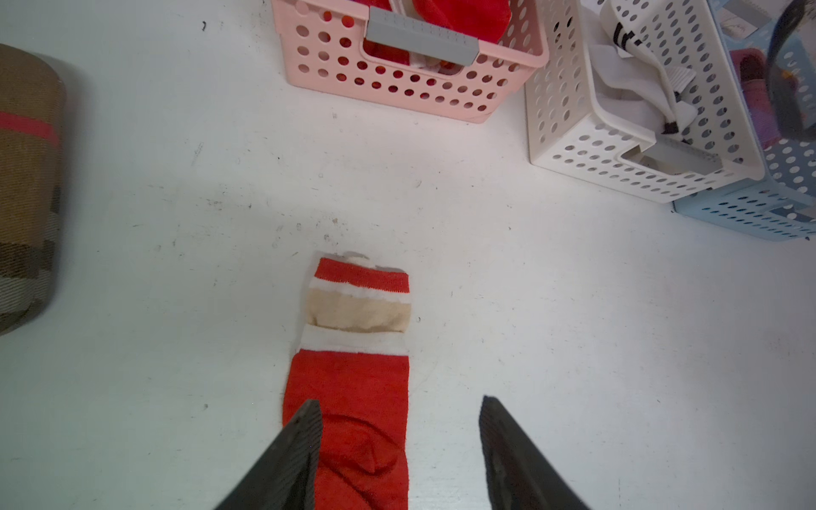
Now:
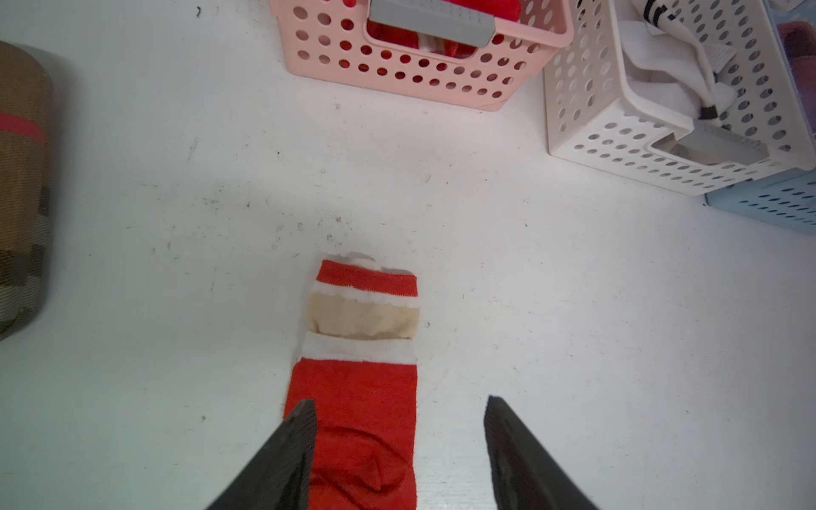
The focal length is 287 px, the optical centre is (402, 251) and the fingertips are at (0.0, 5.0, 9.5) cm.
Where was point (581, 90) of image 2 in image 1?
[557, 105]
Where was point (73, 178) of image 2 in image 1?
[82, 178]
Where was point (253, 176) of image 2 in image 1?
[254, 179]
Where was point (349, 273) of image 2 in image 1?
[345, 270]
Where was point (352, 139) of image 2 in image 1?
[348, 146]
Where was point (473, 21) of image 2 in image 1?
[459, 42]
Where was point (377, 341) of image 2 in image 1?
[371, 334]
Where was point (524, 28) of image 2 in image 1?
[505, 50]
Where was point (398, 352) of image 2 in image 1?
[391, 344]
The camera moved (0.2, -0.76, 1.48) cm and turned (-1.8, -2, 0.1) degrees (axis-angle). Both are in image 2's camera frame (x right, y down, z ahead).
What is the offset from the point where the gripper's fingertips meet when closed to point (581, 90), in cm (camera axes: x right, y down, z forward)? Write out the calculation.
In image 1: (557, 105)
Lens distortion: small
Without the rotation = (557, 105) rotated by (1.8, 2, -0.1) degrees = (573, 90)
Shift in x = 573 - 581 = -8 px, too small to triangulate
Estimated depth ~ 23.5 cm
Right of the camera ~ 14.7 cm
Down from the camera ~ -12.4 cm
From the fingertips = (right, down, depth) - fingertips = (14.7, -12.4, 23.5) - (0.0, 5.0, 9.5) = (14.7, -17.4, 14.0) cm
Between the fingers? no
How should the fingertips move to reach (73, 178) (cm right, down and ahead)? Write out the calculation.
In image 1: (82, 178)
Lens distortion: small
Without the rotation = (82, 178) rotated by (1.8, 2, -0.1) degrees = (101, 172)
Shift in x = 101 - 73 = 28 px
Pixels from centre = 101 - 402 = -301 px
Depth = (focal length * move right - pixels from centre * move ahead) / shift = (287 * 0.2 - (-301) * 1.48) / 28 = (57.4 - (-445.48)) / 28 = 502.88 / 28 = 18.0 cm
Right of the camera ~ -20.8 cm
Down from the camera ~ -4.3 cm
From the fingertips = (right, down, depth) - fingertips = (-20.8, -4.3, 18.0) - (0.0, 5.0, 9.5) = (-20.8, -9.3, 8.5) cm
Between the fingers? no
